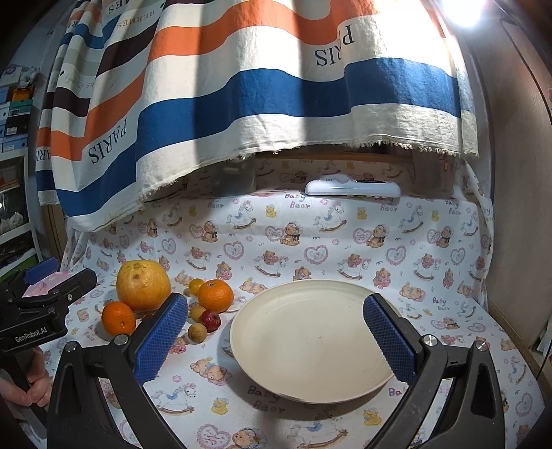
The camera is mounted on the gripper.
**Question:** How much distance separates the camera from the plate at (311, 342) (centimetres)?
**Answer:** about 21.0 centimetres

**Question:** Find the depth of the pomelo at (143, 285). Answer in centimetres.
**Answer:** about 22.9 centimetres

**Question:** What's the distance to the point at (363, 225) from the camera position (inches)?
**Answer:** about 11.5 inches

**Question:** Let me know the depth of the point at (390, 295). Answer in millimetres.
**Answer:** about 289 millimetres

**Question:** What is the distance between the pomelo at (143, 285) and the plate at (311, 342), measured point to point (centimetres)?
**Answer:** about 21.7 centimetres

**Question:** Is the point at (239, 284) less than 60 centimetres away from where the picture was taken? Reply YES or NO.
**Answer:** YES

